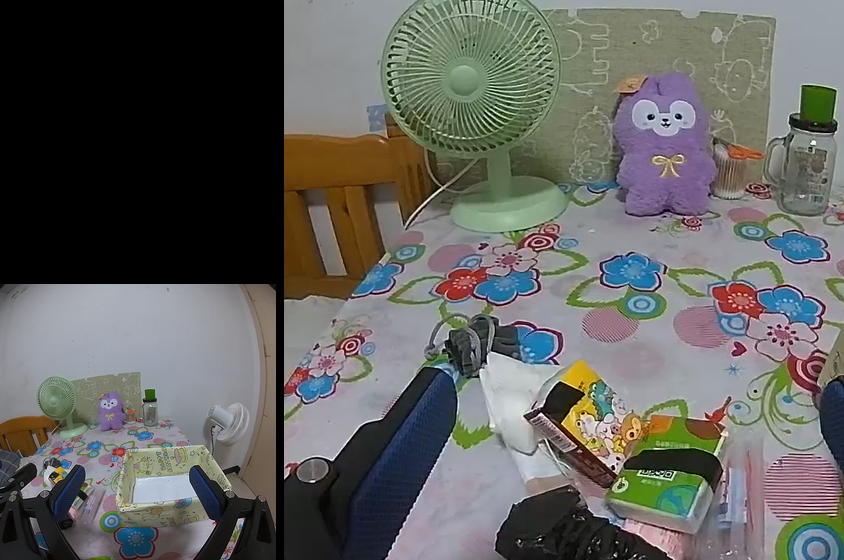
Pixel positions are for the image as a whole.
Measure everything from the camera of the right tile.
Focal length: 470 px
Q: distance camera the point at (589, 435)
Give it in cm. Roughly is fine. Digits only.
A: 28
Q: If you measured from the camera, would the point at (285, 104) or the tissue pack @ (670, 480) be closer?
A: tissue pack @ (670, 480)
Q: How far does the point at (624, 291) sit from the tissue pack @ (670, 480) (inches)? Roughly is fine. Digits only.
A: 10
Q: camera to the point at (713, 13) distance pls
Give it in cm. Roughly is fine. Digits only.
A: 61
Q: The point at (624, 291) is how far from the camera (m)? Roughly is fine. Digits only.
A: 0.49
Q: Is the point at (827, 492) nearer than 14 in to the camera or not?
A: yep
